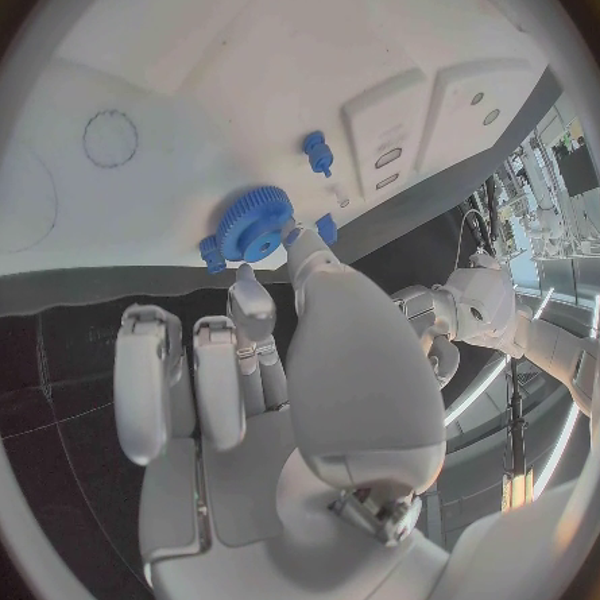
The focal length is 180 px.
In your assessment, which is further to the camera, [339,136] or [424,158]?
[424,158]

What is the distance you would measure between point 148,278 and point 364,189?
0.217 m

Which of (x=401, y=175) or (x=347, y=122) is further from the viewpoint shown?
(x=401, y=175)

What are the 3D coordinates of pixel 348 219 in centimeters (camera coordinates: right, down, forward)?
(6.6, -8.8, 23.3)

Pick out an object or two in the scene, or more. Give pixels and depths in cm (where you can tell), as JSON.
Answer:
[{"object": "gear", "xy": [255, 224], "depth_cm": 11.5}, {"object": "board", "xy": [248, 60]}]

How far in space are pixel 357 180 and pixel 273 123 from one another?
4.01 inches

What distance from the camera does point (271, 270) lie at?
29.8 cm

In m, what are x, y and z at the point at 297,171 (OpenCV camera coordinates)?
(-0.002, -0.070, 0.112)

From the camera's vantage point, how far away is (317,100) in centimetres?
6.7

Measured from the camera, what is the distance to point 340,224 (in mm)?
239

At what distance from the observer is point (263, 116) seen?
0.066 m

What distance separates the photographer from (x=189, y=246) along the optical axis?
12.8 centimetres

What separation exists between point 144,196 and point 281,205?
0.084 metres

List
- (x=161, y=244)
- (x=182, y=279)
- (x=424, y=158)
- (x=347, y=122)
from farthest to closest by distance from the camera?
(x=182, y=279), (x=424, y=158), (x=161, y=244), (x=347, y=122)

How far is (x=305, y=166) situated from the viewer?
0.362ft

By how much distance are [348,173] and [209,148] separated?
0.110 m

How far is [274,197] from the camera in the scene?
111mm

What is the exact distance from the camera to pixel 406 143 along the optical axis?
106mm
